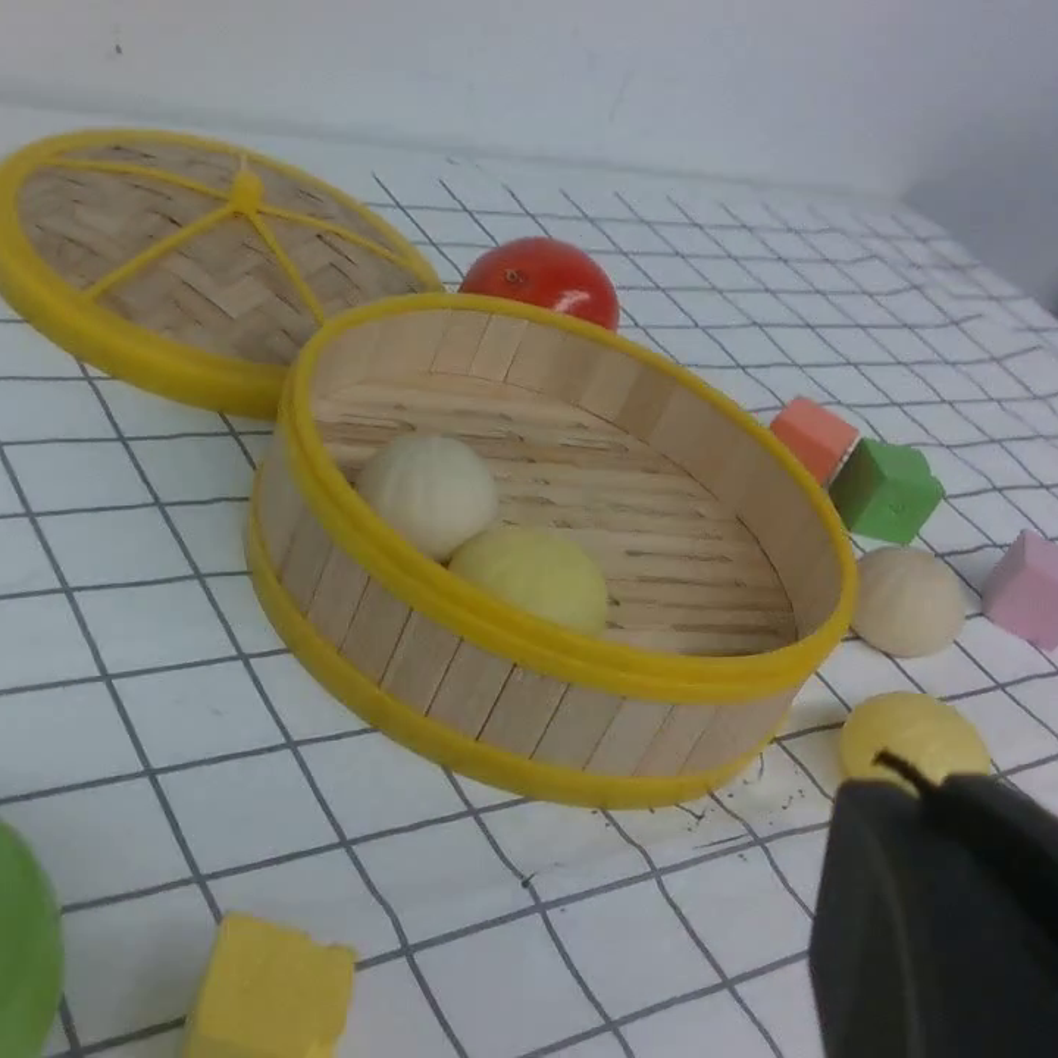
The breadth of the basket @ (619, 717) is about seven inches.
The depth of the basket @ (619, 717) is sixteen inches.
